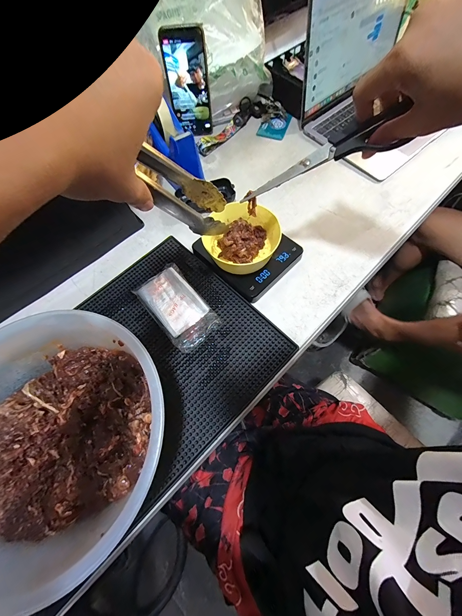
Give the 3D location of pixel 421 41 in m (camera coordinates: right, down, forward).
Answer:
(0.130, -0.182, 0.169)

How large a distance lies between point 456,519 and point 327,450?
0.22m

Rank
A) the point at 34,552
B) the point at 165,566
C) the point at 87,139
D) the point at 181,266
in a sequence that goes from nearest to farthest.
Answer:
the point at 87,139 → the point at 34,552 → the point at 181,266 → the point at 165,566

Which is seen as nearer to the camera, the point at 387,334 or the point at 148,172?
the point at 148,172

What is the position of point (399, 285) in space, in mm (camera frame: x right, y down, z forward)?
(720, -95, 1058)

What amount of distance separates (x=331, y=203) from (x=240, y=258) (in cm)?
23.0

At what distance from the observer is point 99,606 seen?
829 millimetres

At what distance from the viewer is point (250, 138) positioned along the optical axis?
559 millimetres

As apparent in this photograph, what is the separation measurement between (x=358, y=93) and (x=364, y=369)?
1069 mm

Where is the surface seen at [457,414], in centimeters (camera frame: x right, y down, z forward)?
(80.6, 37.8, 88.4)

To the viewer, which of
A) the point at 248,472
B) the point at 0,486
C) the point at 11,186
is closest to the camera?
the point at 11,186

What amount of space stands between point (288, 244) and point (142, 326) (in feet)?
0.89

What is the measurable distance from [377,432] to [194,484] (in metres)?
0.36

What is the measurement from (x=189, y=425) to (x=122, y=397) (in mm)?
94

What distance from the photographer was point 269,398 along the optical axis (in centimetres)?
49.5

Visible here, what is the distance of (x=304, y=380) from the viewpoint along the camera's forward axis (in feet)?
3.54

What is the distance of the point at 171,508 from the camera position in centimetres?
45.0

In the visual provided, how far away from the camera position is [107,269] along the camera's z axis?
0.43 meters

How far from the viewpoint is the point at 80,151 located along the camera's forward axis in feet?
0.34

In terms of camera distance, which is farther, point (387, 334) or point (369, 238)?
point (387, 334)

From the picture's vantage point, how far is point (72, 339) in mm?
311

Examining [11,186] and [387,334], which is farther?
[387,334]

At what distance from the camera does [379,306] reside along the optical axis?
1.19 meters
